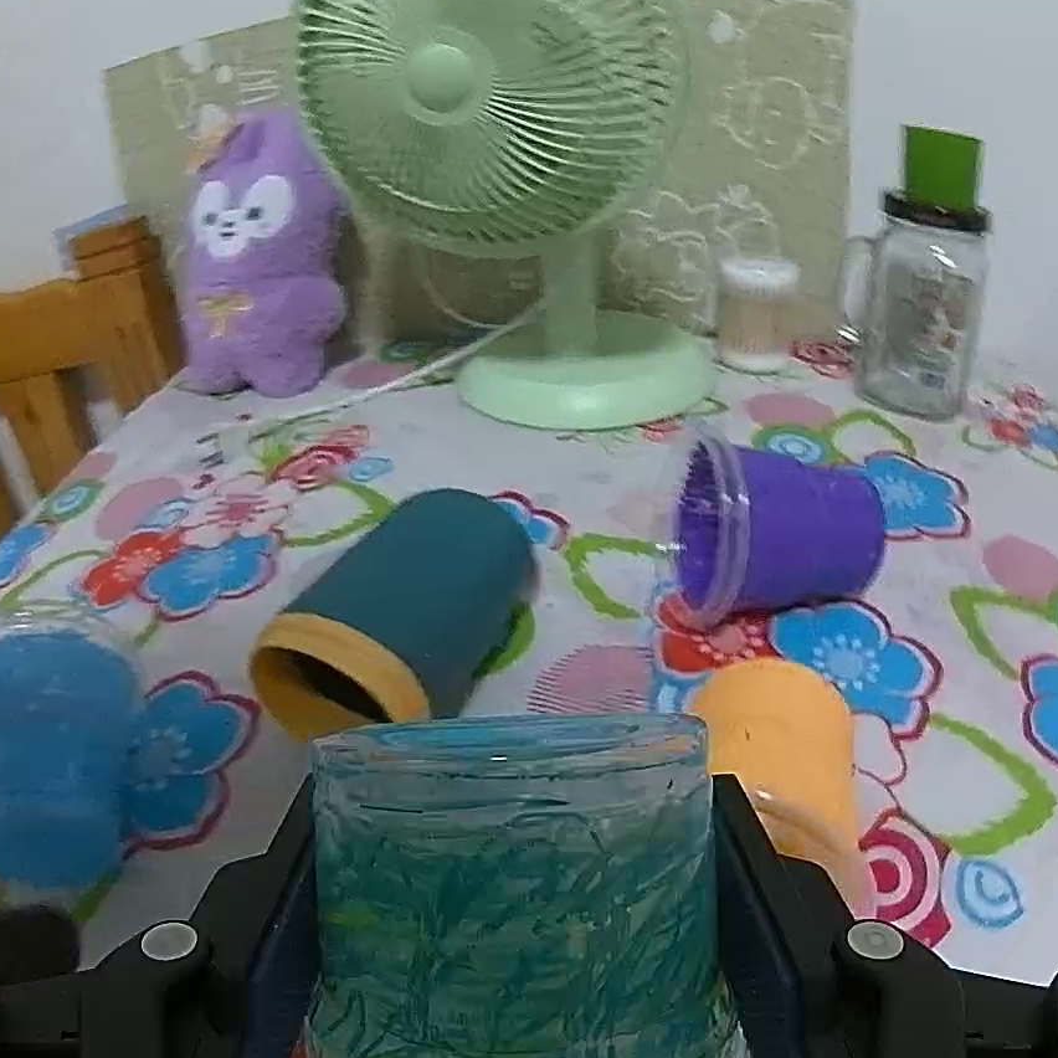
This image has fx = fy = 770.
[request] Real-world size check: the purple plush or the purple cup, which is smaller?
[reply] The purple cup
[request] Would a person carrying the purple plush over to the purple cup have to move it toward the right or the left side of the photo?
[reply] Right
[request] Which direction on screen, down or up, brings the purple plush to the purple cup?
[reply] Down
[request] Seen from the camera, does the purple cup have to move closer or farther to get over to the purple plush?
[reply] Farther
